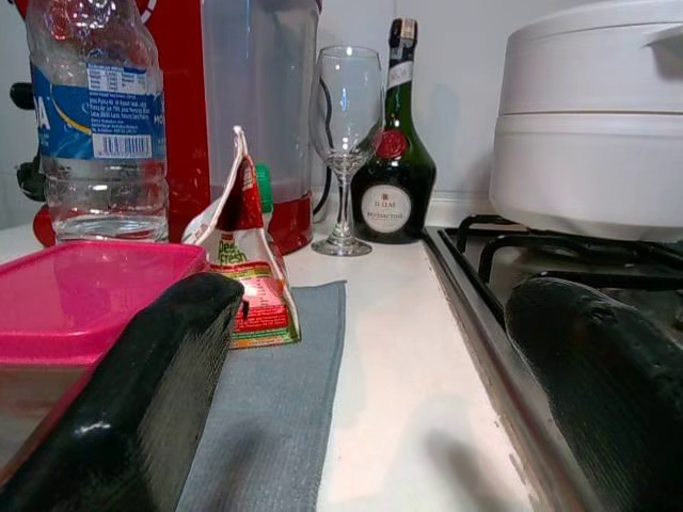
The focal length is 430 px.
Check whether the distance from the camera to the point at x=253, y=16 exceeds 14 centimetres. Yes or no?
Yes

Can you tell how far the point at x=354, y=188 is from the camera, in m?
~0.485 metres

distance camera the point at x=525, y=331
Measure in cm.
~9.4 centimetres

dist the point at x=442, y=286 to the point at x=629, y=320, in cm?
~28.7 centimetres

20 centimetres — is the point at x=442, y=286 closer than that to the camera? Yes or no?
No

